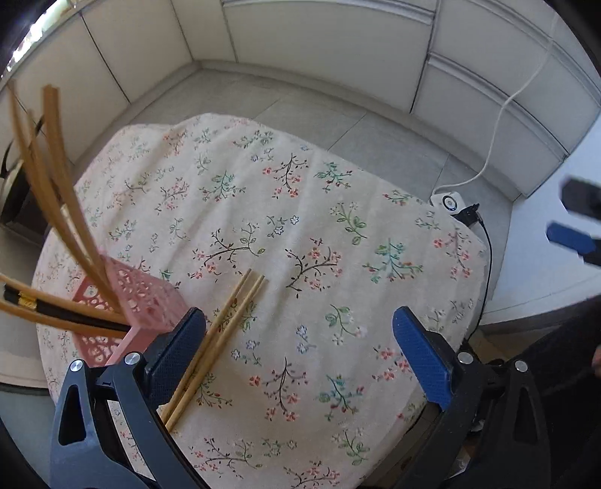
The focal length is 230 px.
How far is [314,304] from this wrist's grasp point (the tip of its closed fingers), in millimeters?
71

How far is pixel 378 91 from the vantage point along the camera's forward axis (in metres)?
0.53

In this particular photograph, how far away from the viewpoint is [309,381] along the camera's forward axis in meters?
0.17

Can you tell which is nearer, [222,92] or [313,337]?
[313,337]

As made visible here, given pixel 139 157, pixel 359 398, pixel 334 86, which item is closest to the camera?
pixel 359 398

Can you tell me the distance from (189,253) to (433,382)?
0.769ft

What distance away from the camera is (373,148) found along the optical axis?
590mm

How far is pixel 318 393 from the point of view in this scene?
0.549 ft

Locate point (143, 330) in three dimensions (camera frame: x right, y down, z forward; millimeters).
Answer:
(-91, 49, 105)

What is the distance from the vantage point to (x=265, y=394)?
171mm

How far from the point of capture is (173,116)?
2.478 ft

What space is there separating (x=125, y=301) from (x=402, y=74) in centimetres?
67.9

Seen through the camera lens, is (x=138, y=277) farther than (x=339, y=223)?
No

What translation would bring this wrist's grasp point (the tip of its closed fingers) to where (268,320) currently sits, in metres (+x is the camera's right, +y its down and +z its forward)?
(-0.028, 0.031, 0.064)

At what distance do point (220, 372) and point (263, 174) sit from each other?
8.30 inches

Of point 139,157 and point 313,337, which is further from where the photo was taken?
point 139,157

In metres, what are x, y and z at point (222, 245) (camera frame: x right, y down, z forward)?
(-0.078, 0.000, 0.221)

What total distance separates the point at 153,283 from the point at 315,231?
0.519 ft

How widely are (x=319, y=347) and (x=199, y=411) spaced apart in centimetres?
13.6

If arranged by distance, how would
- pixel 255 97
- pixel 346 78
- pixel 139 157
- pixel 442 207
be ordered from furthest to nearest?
pixel 255 97
pixel 346 78
pixel 442 207
pixel 139 157

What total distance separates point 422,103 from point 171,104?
1.03 m

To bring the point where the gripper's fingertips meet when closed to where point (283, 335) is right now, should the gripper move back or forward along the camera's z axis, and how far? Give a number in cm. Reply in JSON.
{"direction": "forward", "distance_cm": 5.9}

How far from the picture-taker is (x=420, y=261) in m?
0.20

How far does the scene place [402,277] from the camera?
198 millimetres

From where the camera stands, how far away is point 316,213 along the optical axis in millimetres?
227

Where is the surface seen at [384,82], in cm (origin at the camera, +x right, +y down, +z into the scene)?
(22.9, -44.7, 49.1)

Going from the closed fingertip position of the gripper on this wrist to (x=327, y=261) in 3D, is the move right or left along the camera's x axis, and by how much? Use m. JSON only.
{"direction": "right", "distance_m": 0.025}
